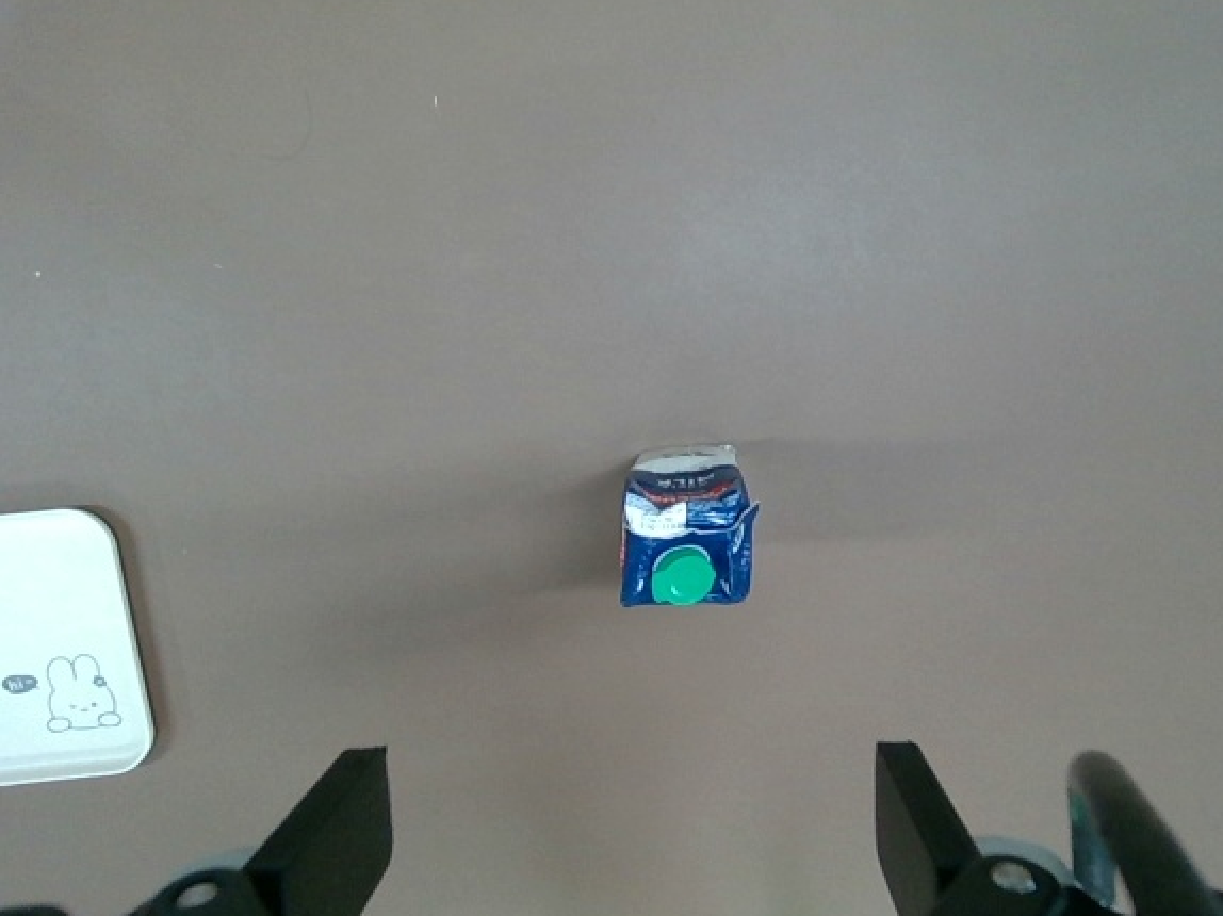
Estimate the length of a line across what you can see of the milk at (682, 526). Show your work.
Actual size ≈ 7.1 cm
Edges: (623, 526), (753, 526)
Size in the image = 753 - 623 = 130 px
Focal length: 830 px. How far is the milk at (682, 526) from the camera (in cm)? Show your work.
Distance = focal length · actual size / size in the image = 830 · 7.1 / 130 = 45.3 cm
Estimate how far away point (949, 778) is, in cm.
67.8
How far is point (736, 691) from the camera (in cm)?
66.6
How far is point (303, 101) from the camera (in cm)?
59.5
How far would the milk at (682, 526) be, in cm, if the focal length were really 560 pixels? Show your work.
Distance = focal length · actual size / size in the image = 560 · 7.1 / 130 = 30.6 cm
